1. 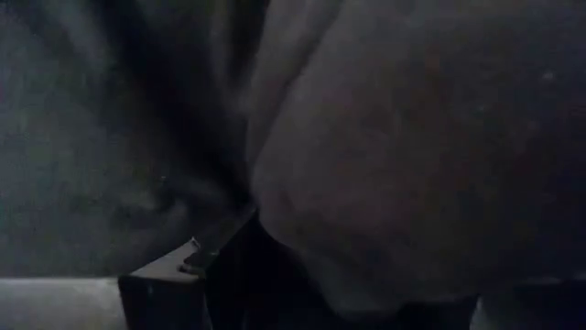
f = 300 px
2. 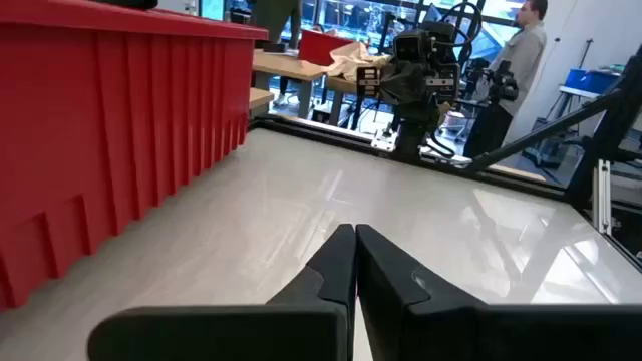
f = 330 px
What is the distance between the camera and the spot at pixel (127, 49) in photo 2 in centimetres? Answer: 26.7 cm.
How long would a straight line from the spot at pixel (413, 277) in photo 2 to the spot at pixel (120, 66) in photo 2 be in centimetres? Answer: 29.5 cm.
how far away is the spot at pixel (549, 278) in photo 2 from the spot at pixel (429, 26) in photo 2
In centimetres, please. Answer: 46.1 cm.
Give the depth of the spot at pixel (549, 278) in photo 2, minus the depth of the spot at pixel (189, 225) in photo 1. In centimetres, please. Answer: 30.6 cm.
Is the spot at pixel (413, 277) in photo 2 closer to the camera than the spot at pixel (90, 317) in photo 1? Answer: Nope.
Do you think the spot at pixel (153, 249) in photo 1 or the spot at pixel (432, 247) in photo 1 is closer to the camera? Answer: The spot at pixel (432, 247) in photo 1.
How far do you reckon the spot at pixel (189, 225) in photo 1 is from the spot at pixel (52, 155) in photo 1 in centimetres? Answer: 6.2 cm.
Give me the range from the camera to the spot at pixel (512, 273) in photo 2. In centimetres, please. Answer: 41.6 cm.
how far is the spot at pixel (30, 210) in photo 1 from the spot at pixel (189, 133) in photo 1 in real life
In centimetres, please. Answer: 7.3 cm.
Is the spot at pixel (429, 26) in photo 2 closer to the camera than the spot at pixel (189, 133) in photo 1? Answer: Nope.
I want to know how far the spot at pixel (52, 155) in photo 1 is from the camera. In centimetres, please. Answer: 11.6 cm.
